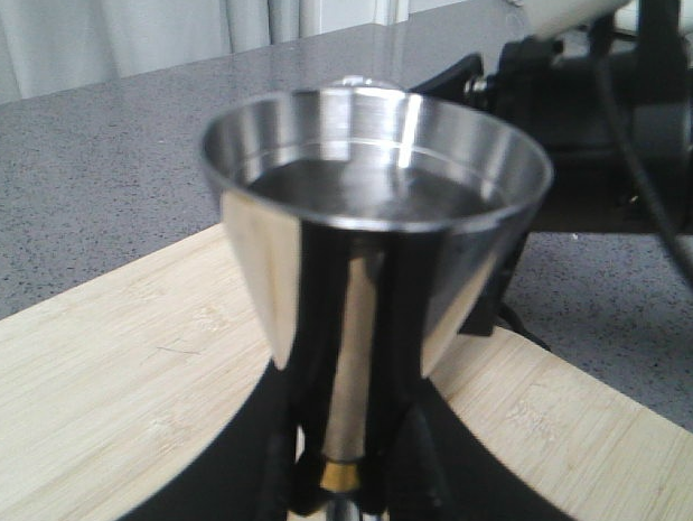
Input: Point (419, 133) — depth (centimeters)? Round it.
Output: I'd say 10 cm.
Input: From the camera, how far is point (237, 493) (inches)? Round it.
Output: 3 in from the camera.
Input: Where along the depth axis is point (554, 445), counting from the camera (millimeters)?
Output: Point (554, 445) sits about 225 mm away.
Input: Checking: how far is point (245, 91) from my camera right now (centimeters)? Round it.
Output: It's roughly 57 cm from the lens.
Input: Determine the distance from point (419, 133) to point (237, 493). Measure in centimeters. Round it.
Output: My estimate is 7 cm.
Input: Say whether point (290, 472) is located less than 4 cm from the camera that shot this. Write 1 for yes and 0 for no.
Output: 0
